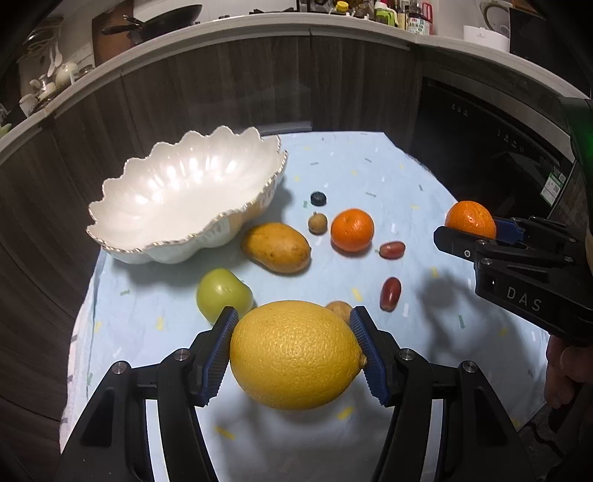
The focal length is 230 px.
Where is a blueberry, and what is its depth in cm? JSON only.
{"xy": [317, 198], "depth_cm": 29.3}
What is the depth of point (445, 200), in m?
0.292
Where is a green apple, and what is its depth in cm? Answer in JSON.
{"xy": [224, 295], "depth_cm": 16.8}
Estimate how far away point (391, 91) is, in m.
0.607
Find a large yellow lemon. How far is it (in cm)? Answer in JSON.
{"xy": [297, 353], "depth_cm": 7.3}
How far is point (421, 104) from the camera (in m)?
0.591
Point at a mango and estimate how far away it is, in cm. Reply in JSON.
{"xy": [276, 248], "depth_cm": 21.1}
